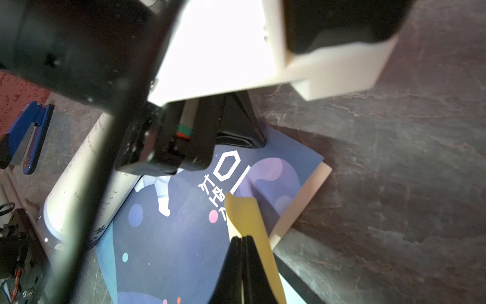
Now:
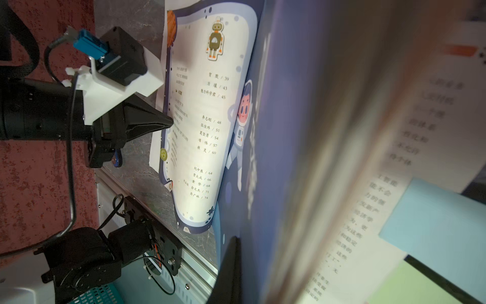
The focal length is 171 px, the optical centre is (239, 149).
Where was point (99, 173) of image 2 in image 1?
[3, 177]
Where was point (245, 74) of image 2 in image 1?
hidden
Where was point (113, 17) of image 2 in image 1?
hidden
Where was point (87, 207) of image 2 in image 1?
out of view
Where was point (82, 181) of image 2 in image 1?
out of view
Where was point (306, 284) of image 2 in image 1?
out of view
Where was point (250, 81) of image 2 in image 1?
hidden
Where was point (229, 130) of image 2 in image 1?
hidden
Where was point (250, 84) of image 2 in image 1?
hidden
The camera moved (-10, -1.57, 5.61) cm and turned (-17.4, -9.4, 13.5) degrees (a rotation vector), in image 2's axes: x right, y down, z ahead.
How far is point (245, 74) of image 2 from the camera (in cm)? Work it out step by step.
In image 1: hidden, so can't triangulate
Depth ≈ 17.0 cm
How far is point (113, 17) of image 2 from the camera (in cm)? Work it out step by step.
In image 1: hidden, so can't triangulate
Depth ≈ 34.4 cm
